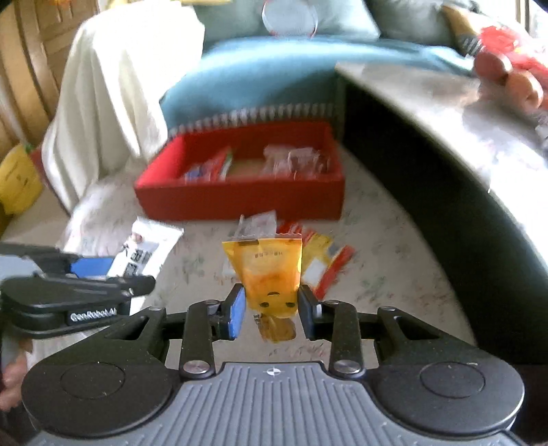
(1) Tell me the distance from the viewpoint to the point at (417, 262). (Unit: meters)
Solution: The point at (417, 262) sits about 0.271 meters away.
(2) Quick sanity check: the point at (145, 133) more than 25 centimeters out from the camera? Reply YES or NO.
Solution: YES
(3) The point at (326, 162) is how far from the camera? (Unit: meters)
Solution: Approximately 0.378 meters.
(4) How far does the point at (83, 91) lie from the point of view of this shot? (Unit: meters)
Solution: About 0.337 meters.
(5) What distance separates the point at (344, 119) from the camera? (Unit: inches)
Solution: It's about 18.2 inches away.
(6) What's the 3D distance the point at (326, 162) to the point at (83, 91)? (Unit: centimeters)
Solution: approx 48.5 centimeters
